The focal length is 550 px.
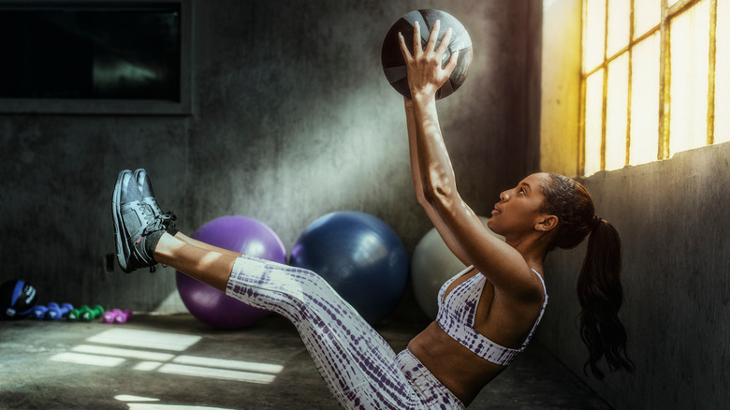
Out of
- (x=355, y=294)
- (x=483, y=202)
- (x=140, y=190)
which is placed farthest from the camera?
(x=483, y=202)

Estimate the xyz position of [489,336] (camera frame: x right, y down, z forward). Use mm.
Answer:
(325, 342, 1431)

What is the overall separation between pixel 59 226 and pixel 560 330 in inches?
141

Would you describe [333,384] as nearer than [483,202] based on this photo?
Yes

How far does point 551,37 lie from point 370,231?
168 cm

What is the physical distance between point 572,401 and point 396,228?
1.99 meters

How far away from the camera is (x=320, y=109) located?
4.16m

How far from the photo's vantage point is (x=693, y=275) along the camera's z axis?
166 cm

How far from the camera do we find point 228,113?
164 inches

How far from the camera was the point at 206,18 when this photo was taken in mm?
4164

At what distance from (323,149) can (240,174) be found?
2.14ft

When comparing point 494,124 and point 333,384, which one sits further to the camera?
point 494,124

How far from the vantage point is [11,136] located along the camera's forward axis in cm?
418

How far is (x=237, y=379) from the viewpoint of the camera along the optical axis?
254cm

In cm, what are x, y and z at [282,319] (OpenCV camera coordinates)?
(-59, 82, 394)

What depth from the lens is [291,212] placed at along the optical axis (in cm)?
415

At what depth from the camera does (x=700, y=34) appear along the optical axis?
1833 millimetres

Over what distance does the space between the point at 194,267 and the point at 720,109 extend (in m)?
1.64

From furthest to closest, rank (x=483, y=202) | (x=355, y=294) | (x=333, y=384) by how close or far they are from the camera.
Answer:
(x=483, y=202) → (x=355, y=294) → (x=333, y=384)

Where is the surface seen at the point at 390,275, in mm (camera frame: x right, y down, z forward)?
(159, 438, 3406)

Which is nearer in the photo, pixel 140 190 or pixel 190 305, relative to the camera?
pixel 140 190

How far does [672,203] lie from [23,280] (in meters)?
4.23

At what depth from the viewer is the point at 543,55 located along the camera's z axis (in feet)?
11.6
